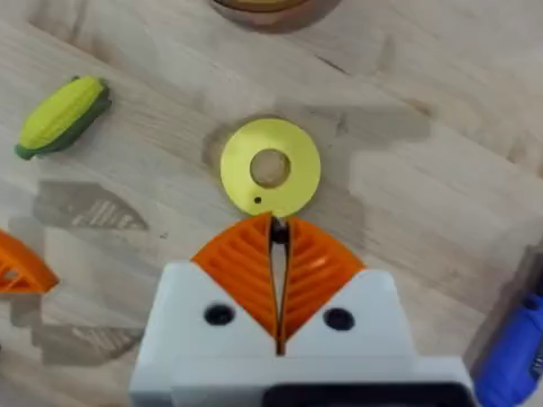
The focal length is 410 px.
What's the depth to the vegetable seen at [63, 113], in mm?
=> I'd estimate 334 mm.
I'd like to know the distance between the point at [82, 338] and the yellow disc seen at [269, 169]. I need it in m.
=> Straight line: 0.246 m.
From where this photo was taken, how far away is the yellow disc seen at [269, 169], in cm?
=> Around 37.4 cm.
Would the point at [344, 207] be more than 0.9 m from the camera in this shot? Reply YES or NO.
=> NO
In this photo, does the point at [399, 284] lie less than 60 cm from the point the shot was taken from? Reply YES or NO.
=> YES
